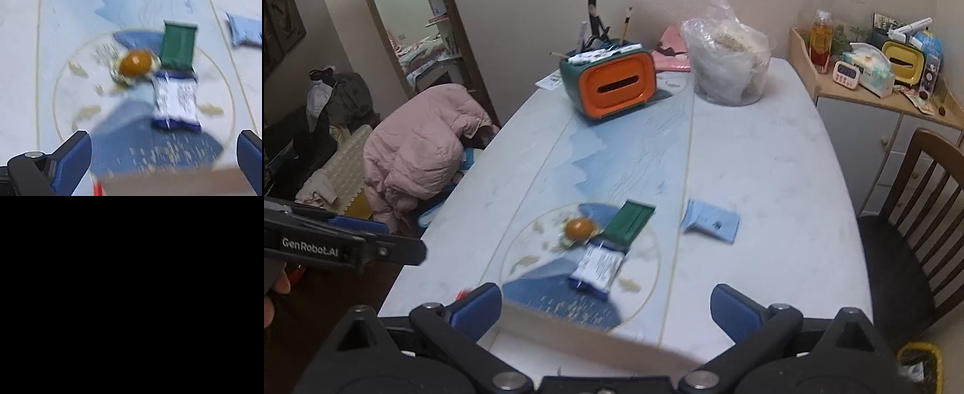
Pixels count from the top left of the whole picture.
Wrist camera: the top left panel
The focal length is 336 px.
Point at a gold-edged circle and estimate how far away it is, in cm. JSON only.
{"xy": [61, 82], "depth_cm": 44.7}
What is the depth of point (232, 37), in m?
0.539
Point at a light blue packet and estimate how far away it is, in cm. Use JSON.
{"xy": [251, 32], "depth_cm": 53.2}
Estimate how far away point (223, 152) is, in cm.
42.6
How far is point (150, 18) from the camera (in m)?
0.538
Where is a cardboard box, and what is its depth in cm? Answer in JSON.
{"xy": [168, 187], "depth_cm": 32.4}
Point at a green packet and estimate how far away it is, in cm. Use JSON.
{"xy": [178, 46], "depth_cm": 50.2}
